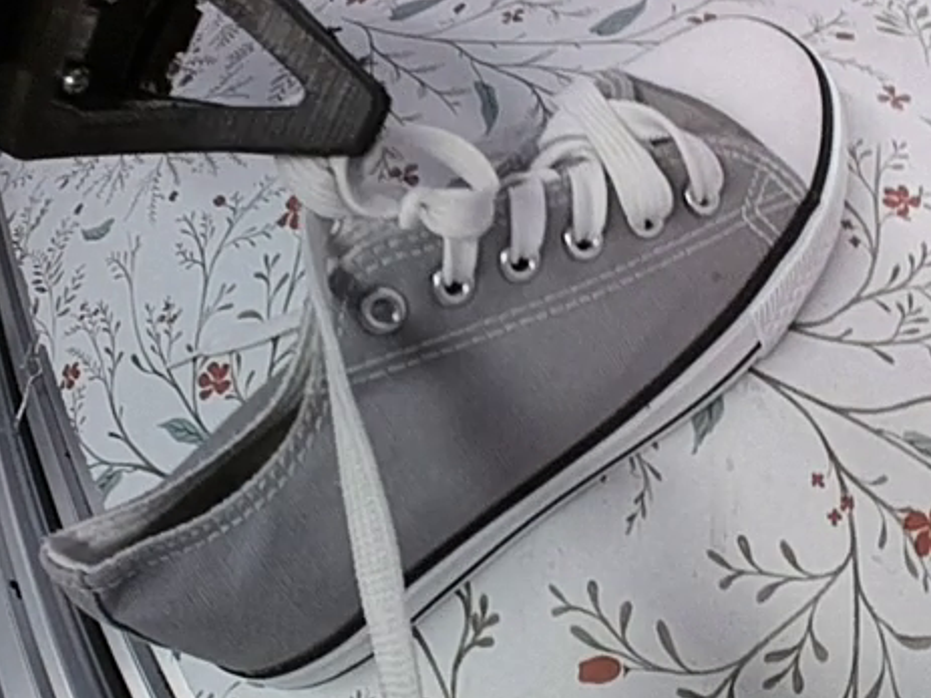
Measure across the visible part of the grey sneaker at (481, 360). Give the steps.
Physical size: about 9.3 cm
Edge pixels: (304, 204), (603, 467)
Size in pixels = sqrt((603 - 304)^2 + (467 - 204)^2) = 398 px
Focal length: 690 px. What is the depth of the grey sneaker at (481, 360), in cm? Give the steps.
Depth = focal length * physical size / size in pixels = 690 * 9.3 / 398 = 16.1 cm
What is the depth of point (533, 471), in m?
0.155
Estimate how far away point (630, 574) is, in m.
0.162
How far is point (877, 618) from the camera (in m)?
0.133
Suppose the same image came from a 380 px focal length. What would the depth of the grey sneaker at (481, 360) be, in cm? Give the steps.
Depth = focal length * physical size / size in pixels = 380 * 9.3 / 398 = 8.9 cm
